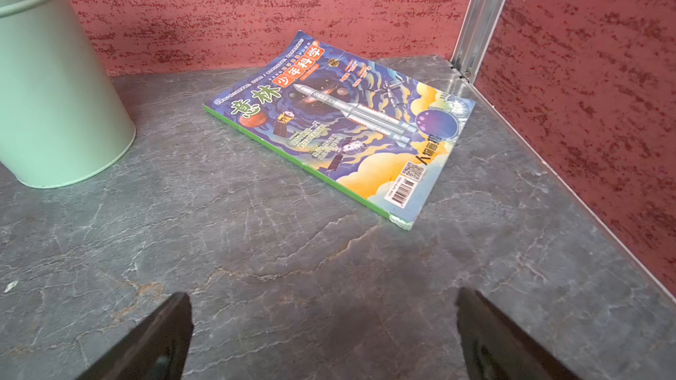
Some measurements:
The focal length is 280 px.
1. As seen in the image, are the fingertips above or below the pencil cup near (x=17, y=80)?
Below
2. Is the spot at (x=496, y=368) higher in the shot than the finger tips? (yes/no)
No
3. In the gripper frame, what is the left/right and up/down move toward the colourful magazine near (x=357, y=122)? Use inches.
Right by 1.5in, down by 1.0in
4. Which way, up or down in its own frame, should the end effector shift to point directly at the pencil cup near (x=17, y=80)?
Up
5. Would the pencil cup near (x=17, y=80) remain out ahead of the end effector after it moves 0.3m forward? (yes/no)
No
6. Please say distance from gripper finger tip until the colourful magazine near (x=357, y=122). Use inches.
9.2in
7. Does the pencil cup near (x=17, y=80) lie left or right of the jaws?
Left
